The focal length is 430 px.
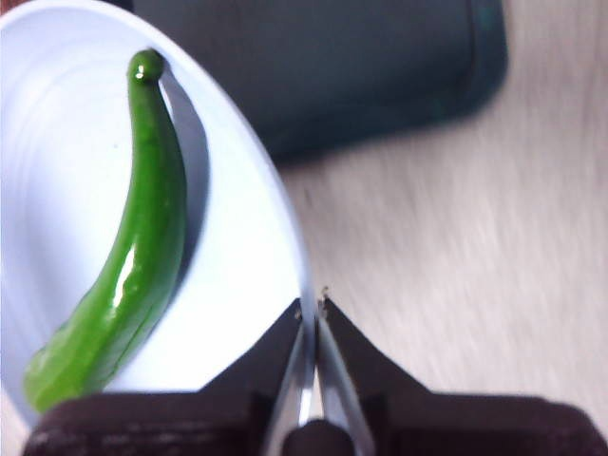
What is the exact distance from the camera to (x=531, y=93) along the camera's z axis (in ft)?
0.600

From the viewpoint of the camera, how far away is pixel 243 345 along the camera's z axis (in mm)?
155

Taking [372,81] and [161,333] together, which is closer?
[161,333]

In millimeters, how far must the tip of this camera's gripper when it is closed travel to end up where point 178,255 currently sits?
62

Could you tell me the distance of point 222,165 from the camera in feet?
0.473

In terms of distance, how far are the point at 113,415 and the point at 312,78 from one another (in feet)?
0.661

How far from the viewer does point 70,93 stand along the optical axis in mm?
165

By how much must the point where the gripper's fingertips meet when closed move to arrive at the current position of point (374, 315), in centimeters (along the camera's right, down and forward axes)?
(3.3, 1.8, 10.4)

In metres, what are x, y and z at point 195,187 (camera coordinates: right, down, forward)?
(-0.042, -0.014, 0.155)

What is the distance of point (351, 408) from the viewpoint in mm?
80

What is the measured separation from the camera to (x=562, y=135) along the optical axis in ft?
0.588

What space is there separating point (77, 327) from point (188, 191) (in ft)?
0.212

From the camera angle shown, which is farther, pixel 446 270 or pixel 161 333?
pixel 446 270

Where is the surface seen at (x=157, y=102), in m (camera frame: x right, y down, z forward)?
(-0.052, -0.042, 0.145)

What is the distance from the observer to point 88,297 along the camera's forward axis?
6.14 inches

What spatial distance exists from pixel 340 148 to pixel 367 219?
0.040 meters

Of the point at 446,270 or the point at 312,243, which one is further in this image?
the point at 312,243

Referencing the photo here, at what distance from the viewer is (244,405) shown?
0.185ft

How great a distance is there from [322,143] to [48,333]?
0.158 m

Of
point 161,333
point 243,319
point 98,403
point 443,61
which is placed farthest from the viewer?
point 443,61

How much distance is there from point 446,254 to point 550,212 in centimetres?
4.8

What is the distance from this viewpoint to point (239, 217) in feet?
0.477

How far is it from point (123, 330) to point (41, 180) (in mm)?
78

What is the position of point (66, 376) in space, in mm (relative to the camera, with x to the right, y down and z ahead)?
(-93, 57, 163)

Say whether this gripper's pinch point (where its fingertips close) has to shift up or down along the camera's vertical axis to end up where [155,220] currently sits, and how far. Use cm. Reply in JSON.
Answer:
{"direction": "up", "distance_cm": 3.2}

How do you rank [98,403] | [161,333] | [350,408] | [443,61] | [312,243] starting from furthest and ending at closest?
1. [312,243]
2. [443,61]
3. [161,333]
4. [350,408]
5. [98,403]

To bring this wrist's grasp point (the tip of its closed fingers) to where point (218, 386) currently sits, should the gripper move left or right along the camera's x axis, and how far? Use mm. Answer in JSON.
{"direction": "left", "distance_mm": 19}
